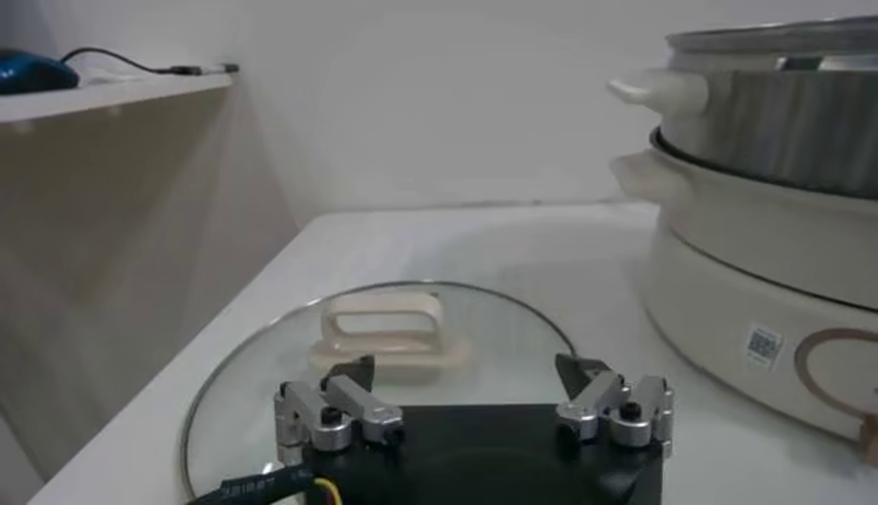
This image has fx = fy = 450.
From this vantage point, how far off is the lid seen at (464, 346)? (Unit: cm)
32.1
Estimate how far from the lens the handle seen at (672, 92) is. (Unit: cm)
27.1
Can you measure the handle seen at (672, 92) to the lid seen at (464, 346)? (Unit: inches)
8.3
